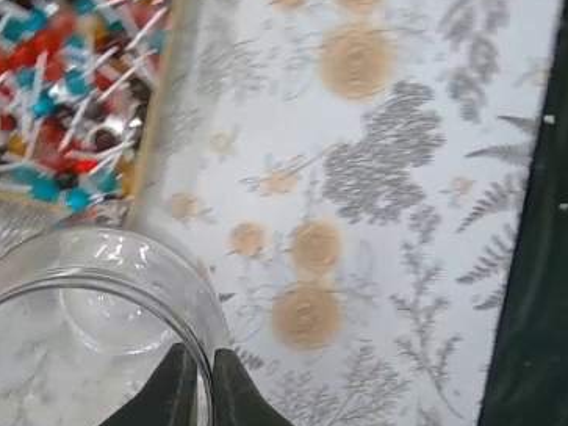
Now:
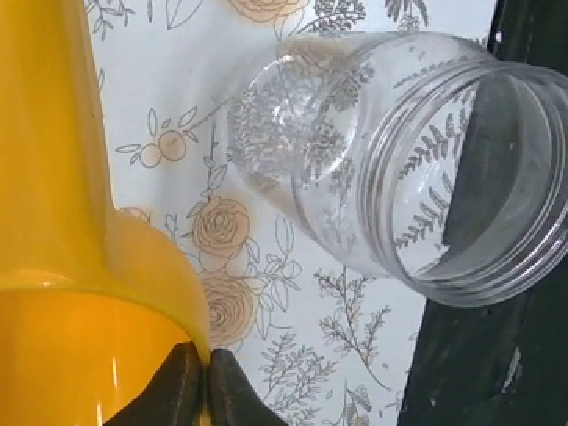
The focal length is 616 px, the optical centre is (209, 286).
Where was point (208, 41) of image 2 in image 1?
[313, 110]
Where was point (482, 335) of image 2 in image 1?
[554, 380]
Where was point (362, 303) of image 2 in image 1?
[434, 328]
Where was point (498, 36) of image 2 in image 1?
[547, 118]
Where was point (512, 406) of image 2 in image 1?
out of view
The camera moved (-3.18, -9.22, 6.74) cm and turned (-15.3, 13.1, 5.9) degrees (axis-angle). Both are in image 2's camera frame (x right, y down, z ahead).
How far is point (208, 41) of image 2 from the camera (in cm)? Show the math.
Match in image 1: (313, 110)
Lens distortion: small
With the camera's turn undone = (313, 110) rotated by (15.3, -13.1, -5.9) degrees = (145, -89)
Shift in y = -89 - 41 = -130 px
Pixels from centre = -89 - 286 = -375 px
Depth = (focal length * move down - pixels from centre * move ahead) / shift = (616 * (-9.22) - (-375) * 6.74) / (-130) = (-5679.52 - (-2527.5)) / (-130) = -3152.02 / (-130) = 24.2 cm
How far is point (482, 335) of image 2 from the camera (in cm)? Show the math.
Match in image 1: (554, 380)
Lens distortion: small
With the camera's turn undone = (554, 380) rotated by (15.3, -13.1, -5.9) degrees = (386, 187)
Shift in y = 187 - 335 = -148 px
Pixels from centre = 187 - 286 = -99 px
Depth = (focal length * move down - pixels from centre * move ahead) / shift = (616 * (-9.22) - (-99) * 6.74) / (-148) = (-5679.52 - (-667.26)) / (-148) = -5012.26 / (-148) = 33.9 cm
